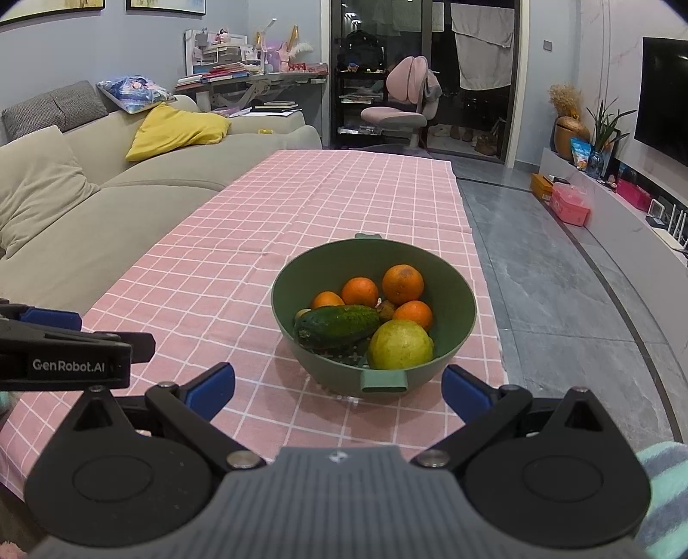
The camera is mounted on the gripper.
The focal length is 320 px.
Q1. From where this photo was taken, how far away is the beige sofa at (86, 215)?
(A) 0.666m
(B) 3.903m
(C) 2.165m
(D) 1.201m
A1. A

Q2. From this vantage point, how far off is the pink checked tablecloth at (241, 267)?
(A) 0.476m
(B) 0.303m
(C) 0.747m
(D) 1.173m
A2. A

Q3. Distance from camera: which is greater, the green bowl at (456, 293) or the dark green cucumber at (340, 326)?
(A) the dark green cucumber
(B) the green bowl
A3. B

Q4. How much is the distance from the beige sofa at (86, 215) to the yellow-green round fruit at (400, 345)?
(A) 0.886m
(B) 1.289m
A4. A

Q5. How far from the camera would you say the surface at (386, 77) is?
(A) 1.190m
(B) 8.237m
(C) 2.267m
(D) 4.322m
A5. C

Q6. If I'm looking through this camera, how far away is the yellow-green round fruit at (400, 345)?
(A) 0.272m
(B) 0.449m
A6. A

